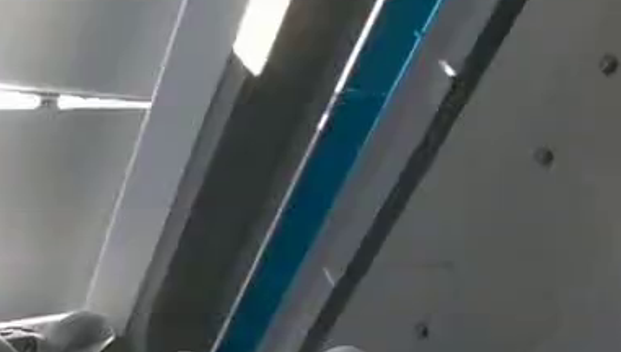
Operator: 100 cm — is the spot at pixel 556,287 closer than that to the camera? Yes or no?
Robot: No
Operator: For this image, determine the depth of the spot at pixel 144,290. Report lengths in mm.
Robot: Approximately 3768 mm.
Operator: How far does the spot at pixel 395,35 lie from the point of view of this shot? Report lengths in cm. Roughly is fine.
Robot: Estimated at 186 cm.
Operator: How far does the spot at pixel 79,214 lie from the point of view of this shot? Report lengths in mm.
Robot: Maybe 3320 mm.
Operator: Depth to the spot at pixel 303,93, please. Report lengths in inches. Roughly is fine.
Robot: Its depth is about 129 in.
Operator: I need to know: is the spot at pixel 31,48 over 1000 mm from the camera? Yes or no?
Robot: Yes
